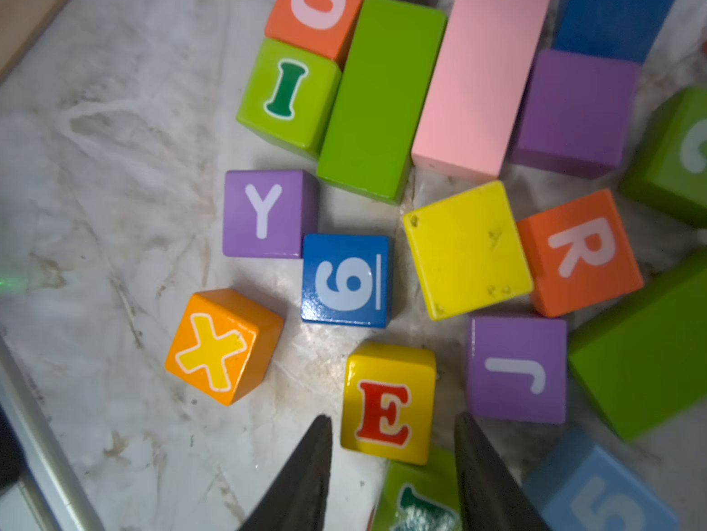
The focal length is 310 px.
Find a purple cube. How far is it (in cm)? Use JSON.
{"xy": [577, 110], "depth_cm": 9.3}
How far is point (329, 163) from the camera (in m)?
0.103
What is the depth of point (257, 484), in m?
0.121
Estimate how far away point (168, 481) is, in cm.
12.7
